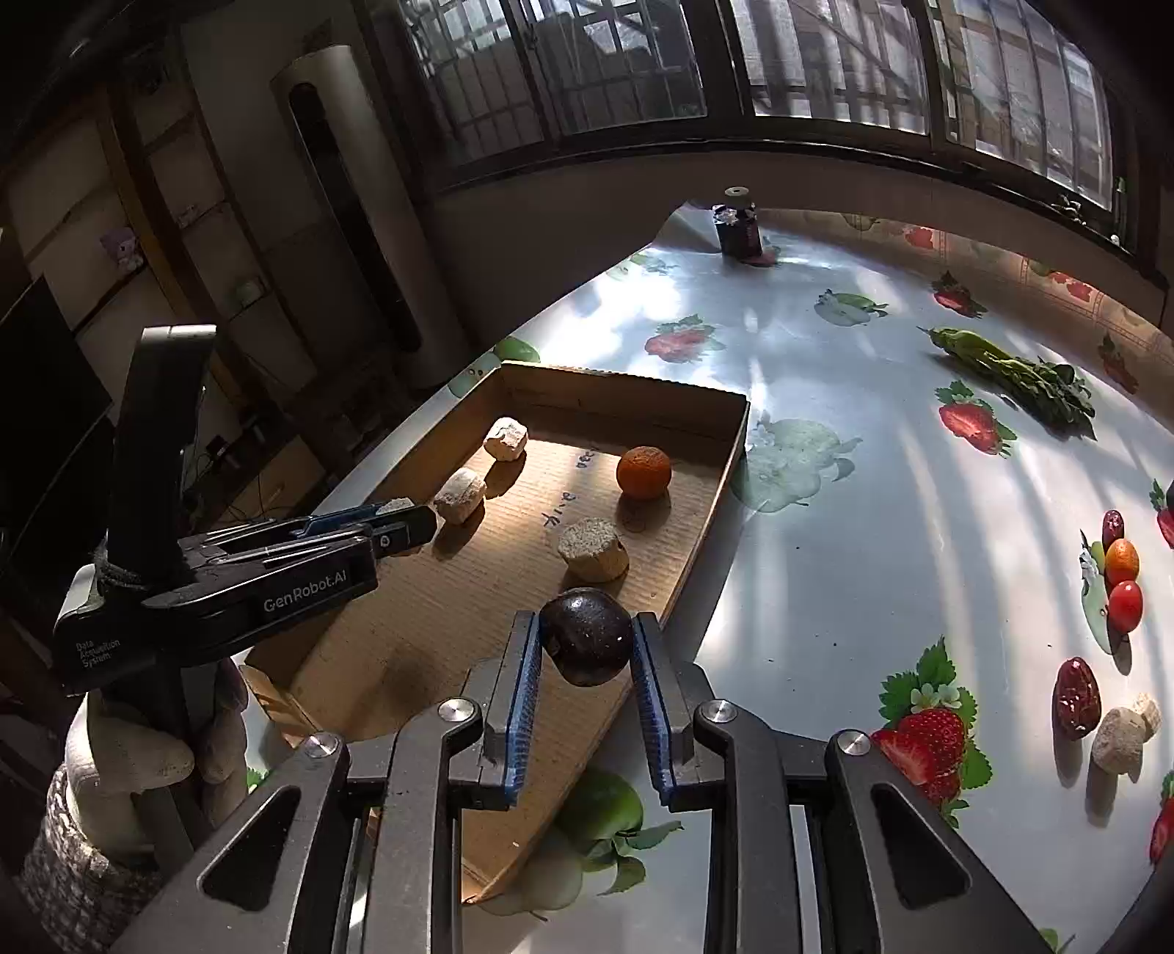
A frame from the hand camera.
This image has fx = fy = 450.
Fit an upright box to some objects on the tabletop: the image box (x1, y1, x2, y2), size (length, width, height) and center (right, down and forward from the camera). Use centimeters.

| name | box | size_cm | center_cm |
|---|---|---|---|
| small orange fruit | [616, 446, 671, 500] | [3.0, 2.2, 2.8] | [3.3, 0.2, 26.1] |

